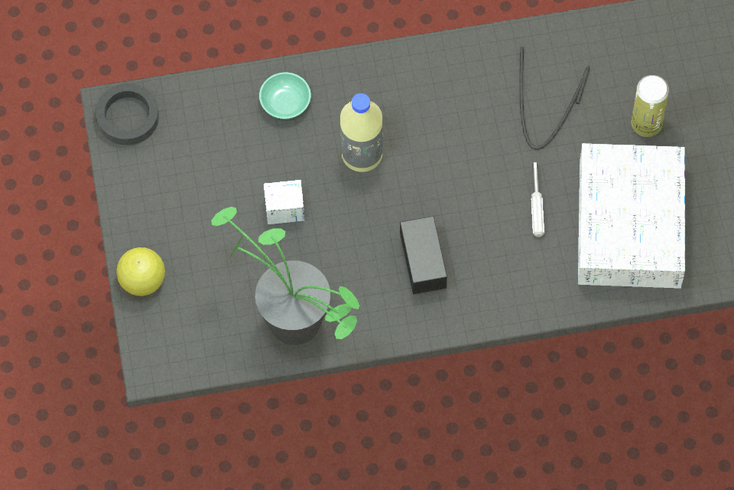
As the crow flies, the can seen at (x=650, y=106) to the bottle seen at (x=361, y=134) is 0.48 metres.
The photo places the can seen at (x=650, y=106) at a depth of 4.79 metres.
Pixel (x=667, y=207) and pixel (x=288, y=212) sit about 0.63 metres from each other.
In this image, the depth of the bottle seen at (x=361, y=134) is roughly 4.75 metres.
